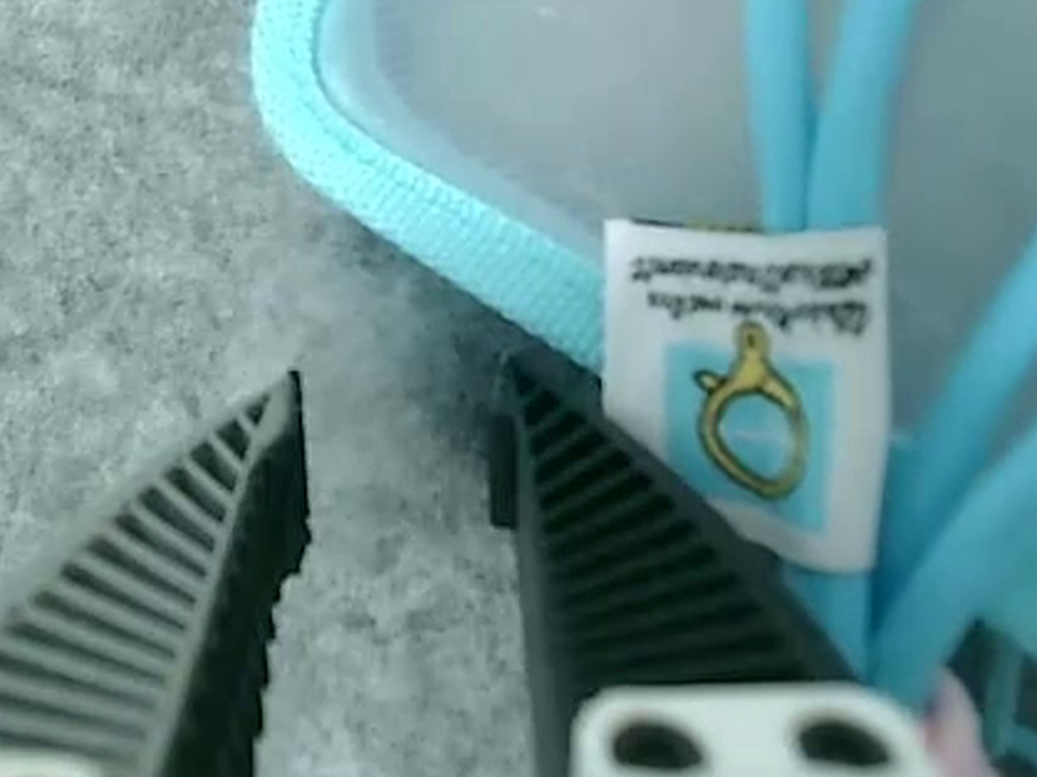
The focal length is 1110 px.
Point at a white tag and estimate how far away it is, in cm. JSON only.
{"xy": [743, 337], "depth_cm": 10.0}
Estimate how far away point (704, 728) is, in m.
0.068
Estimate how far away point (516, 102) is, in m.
0.150
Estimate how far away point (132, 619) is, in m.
0.091
